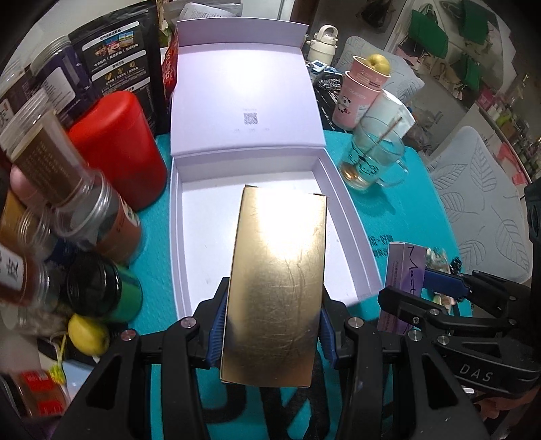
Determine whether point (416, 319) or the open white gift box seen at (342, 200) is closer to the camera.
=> point (416, 319)
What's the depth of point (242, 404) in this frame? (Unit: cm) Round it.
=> roughly 18 centimetres
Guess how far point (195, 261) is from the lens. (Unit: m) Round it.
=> roughly 0.24 metres
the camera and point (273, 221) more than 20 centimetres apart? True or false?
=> false
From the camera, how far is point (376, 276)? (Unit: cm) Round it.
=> roughly 22 centimetres
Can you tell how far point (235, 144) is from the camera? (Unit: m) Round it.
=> roughly 0.25 metres
